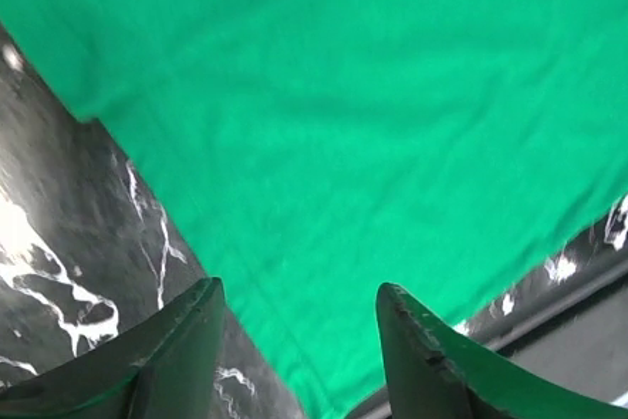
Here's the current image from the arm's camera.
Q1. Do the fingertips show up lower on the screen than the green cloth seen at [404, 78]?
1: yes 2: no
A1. 1

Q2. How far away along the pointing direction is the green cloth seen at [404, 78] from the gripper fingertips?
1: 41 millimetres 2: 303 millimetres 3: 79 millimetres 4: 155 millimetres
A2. 4

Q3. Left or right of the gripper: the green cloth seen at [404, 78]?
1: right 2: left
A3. 1

